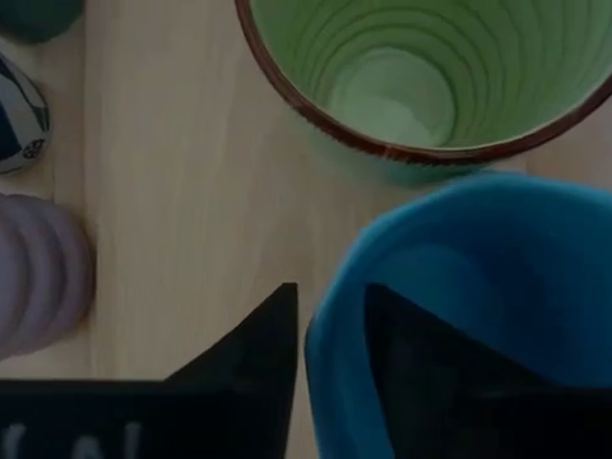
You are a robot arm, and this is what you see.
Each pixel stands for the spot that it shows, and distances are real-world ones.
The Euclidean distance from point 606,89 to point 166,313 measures 17.9 centimetres.
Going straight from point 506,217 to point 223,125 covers 13.6 centimetres.
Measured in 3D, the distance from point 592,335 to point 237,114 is 16.1 centimetres.
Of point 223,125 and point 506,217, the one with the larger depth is point 223,125.
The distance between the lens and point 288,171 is 19.1 centimetres.
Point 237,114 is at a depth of 19.5 centimetres.
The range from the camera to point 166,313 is 19.1 centimetres.
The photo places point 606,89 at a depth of 8.0 centimetres.
